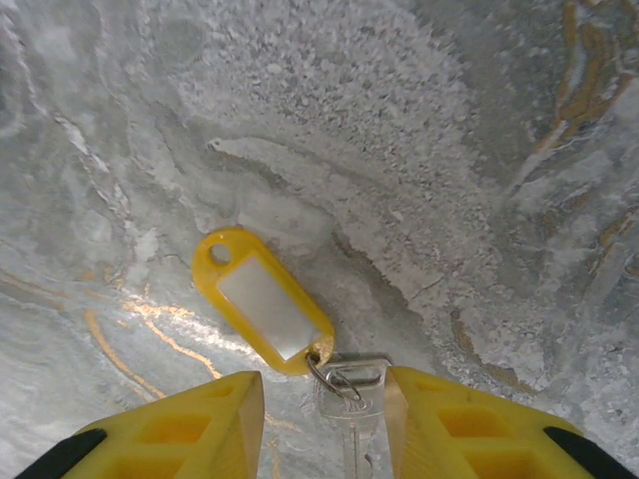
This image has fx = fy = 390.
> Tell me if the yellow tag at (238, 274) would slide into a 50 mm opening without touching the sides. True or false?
true
